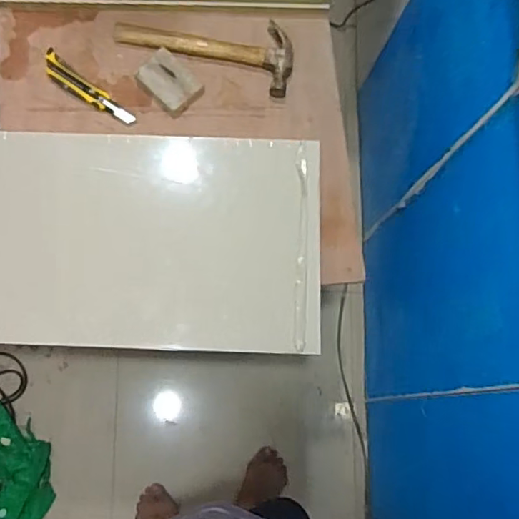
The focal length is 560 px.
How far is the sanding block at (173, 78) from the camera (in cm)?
99.5
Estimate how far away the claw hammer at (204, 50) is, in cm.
100.9
